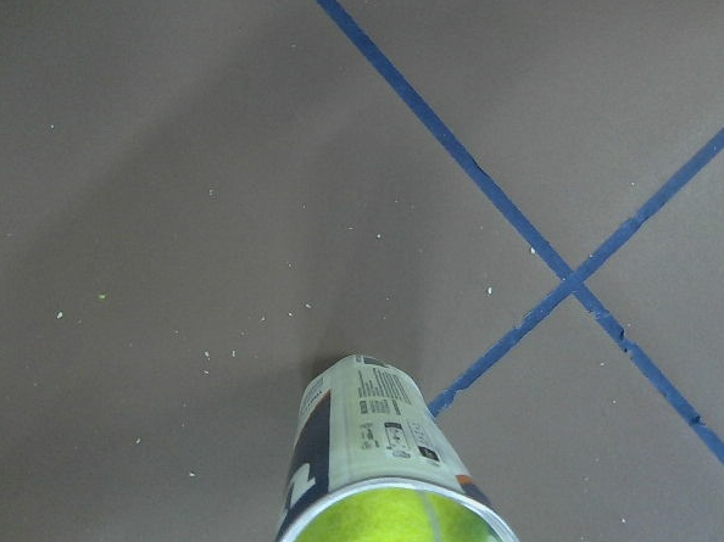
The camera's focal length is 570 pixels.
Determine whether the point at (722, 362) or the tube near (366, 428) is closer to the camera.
the tube near (366, 428)
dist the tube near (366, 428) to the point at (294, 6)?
11 in
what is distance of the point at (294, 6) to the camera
14 in
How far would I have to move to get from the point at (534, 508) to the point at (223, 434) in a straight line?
8 in
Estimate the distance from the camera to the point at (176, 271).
14 in
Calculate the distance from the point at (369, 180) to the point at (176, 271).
5 in
